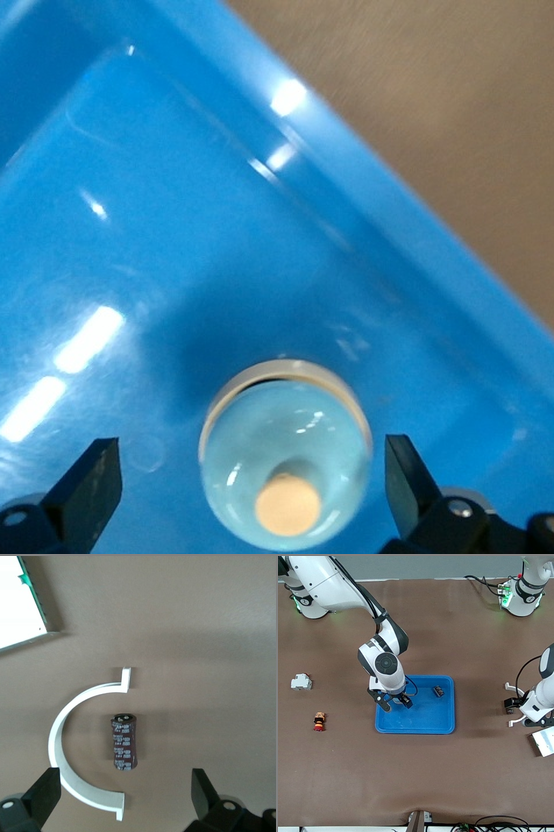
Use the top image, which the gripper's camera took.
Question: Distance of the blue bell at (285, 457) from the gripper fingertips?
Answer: 0.8 in

